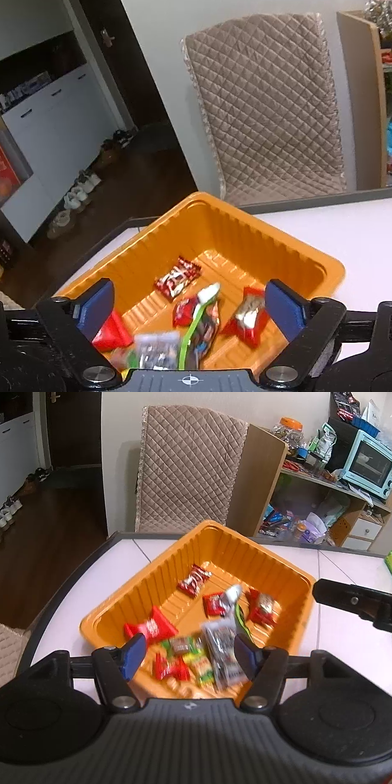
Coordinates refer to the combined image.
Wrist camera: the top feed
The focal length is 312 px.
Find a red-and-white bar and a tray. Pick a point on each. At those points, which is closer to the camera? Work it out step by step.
Red-and-white bar: at (178, 279), depth: about 35.6 cm
Tray: at (272, 232), depth: about 28.9 cm
Depths: 28.9 < 35.6
Answer: tray
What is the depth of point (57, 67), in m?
2.338
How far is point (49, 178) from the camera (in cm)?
217.1
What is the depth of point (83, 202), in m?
2.232
